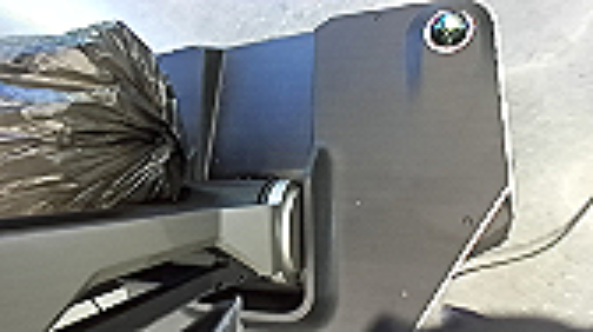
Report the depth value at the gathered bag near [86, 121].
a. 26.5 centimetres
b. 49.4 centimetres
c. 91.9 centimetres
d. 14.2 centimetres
a.
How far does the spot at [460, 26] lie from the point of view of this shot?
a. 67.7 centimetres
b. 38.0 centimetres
b.
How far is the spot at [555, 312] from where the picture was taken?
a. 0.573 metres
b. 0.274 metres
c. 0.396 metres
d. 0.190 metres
a.
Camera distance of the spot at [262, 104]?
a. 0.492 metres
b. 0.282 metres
a.
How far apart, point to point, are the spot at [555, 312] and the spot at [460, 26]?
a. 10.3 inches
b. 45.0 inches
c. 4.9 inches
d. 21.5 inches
d.
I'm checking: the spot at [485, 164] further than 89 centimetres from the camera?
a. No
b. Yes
a.
